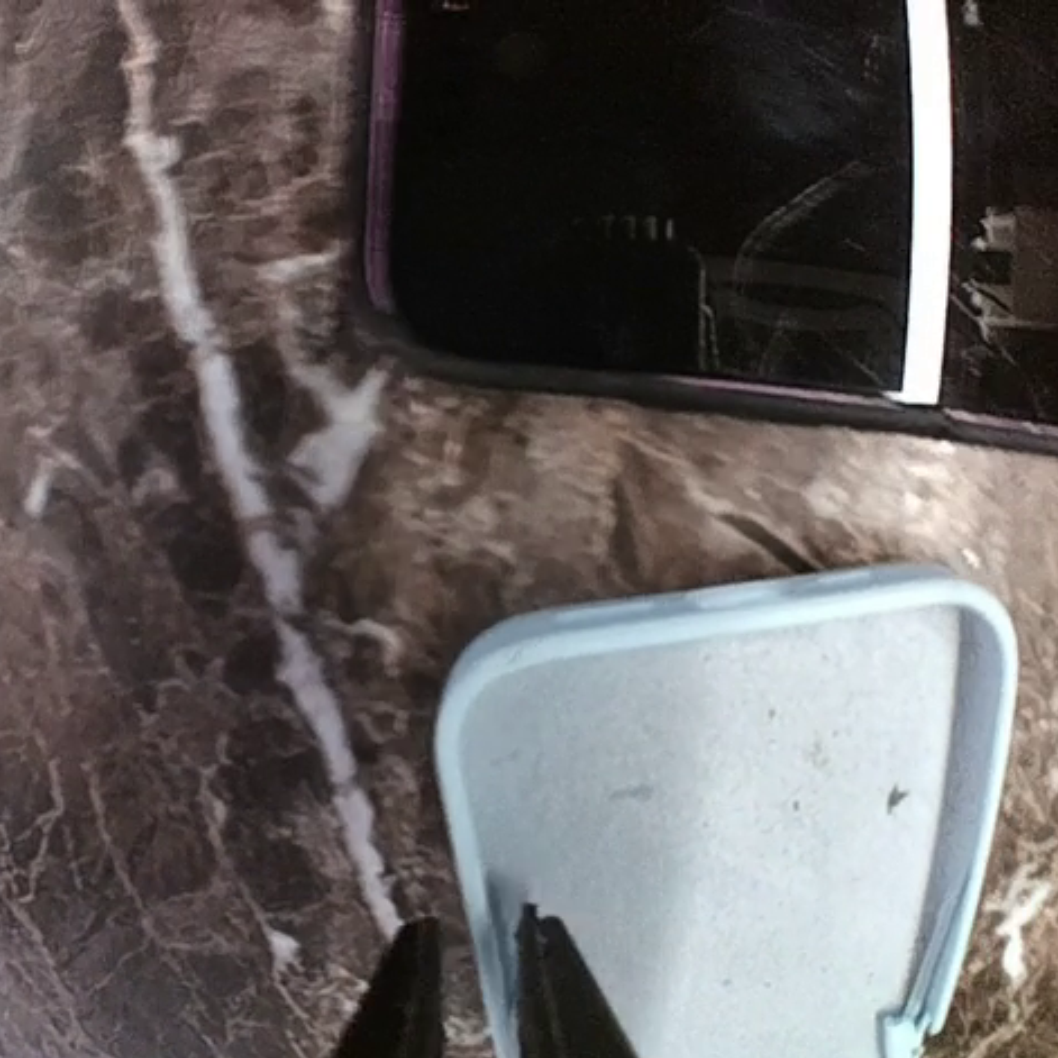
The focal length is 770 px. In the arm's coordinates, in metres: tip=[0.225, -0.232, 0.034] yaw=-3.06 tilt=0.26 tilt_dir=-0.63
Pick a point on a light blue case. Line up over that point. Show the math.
Light blue case: pixel (740, 780)
Going straight down, the gripper lands at: (507, 864)
Error right in the image ≈ 0.034 m
Error up in the image ≈ 0.017 m
Image right, in the arm's axes = (cos(yaw), sin(yaw)) = (cos(-3.06), sin(-3.06)) = (-0.997, -0.082)
Image up, in the arm's axes = (-sin(yaw), cos(yaw)) = (0.082, -0.997)
Move = error right * image right + error up * image up = 0.034 * (-0.997, -0.082) + 0.017 * (0.082, -0.997) = (-0.033, -0.020) m
Target = tip + move = (0.225, -0.232) + (-0.033, -0.020) = (0.192, -0.252) m
Length of the move = sqrt((-0.033)^2 + (-0.020)^2) = 0.039 m
Lined up to begin with (within 0.02 m)? 0.039 >= 0.02, so no
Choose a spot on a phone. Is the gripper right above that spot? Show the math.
Phone: pixel (904, 214)
Going straight down, the gripper lands at: (507, 864)
Error right in the image ≈ 0.047 m
Error up in the image ≈ 0.092 m
Image right, in the arm's axes = (cos(yaw), sin(yaw)) = (cos(-3.06), sin(-3.06)) = (-0.997, -0.082)
Image up, in the arm's axes = (-sin(yaw), cos(yaw)) = (0.082, -0.997)
Move = error right * image right + error up * image up = 0.047 * (-0.997, -0.082) + 0.092 * (0.082, -0.997) = (-0.039, -0.096) m
Target = tip + move = (0.225, -0.232) + (-0.039, -0.096) = (0.186, -0.328) m
Length of the move = sqrt((-0.039)^2 + (-0.096)^2) = 0.104 m
Lined up (within 0.02 m)? 0.104 >= 0.02, so no
